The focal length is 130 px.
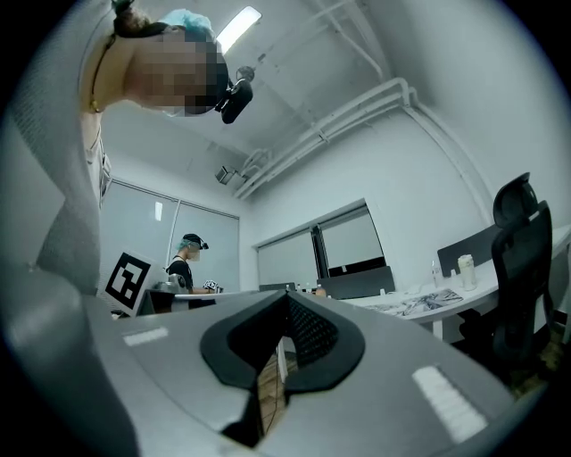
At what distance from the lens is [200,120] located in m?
1.860

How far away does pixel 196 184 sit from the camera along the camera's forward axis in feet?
7.032

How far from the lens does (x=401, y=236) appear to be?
1071 millimetres

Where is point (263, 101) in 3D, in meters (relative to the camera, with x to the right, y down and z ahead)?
(-0.404, -2.056, 1.733)

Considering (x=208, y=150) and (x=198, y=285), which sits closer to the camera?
(x=198, y=285)

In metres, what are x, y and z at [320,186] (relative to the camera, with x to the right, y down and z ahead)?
(0.461, -0.548, 1.830)

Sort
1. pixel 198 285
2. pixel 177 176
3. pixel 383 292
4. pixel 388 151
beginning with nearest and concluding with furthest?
pixel 383 292, pixel 388 151, pixel 198 285, pixel 177 176

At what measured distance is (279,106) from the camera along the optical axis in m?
1.832

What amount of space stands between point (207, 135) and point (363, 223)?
10.329 ft

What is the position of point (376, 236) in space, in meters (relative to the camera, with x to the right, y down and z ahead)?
(1.021, 0.130, 1.380)

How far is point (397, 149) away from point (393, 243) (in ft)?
3.625

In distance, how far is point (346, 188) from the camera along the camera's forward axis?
156.5 cm

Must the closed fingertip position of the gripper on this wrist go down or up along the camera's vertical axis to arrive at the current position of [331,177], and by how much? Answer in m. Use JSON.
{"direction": "up", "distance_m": 0.723}

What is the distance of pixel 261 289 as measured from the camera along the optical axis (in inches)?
82.42

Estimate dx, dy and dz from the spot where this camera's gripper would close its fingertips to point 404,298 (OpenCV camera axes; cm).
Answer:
(85.1, 47.6, 61.5)

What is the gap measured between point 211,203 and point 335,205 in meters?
2.104

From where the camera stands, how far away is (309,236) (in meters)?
1.954

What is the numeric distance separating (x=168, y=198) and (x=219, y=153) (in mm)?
1587

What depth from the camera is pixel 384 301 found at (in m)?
0.839

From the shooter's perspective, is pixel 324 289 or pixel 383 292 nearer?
pixel 383 292

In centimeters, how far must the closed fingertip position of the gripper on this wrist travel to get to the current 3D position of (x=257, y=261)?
263.4

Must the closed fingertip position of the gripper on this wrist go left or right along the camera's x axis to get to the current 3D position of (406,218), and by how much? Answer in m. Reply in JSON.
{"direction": "right", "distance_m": 1.169}

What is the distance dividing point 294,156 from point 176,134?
2522 mm

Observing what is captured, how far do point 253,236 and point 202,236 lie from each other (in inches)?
37.58

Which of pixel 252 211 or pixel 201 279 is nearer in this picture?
pixel 201 279

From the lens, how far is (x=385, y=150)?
1293mm

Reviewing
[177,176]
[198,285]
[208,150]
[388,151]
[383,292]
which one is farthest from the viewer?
[208,150]
